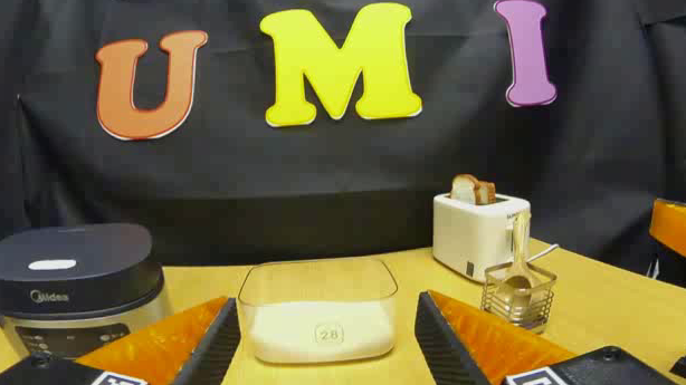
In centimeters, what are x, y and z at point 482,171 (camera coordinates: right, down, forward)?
(30.5, -4.6, 73.2)

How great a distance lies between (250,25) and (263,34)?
42 millimetres

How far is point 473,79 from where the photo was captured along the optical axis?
68.1 centimetres

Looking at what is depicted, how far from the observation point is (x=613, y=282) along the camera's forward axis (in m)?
0.450

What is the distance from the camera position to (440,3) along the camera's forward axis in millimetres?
657

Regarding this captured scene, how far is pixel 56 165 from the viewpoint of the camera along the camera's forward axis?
0.682 metres

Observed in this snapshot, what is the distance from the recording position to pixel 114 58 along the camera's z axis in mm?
671

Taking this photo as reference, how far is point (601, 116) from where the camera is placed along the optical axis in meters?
0.621

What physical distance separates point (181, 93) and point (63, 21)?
50.1 cm

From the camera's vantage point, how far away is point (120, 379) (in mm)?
70

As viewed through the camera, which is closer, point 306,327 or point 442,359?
point 442,359

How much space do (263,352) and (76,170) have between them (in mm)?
679

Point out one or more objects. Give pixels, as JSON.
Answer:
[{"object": "rice cooker", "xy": [73, 286]}]

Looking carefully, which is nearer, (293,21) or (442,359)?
(442,359)

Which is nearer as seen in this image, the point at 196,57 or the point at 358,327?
the point at 358,327

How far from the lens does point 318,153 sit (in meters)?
0.723

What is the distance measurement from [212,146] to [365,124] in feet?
1.078

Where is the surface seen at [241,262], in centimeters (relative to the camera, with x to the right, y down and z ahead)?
(-22.5, 18.5, 76.4)
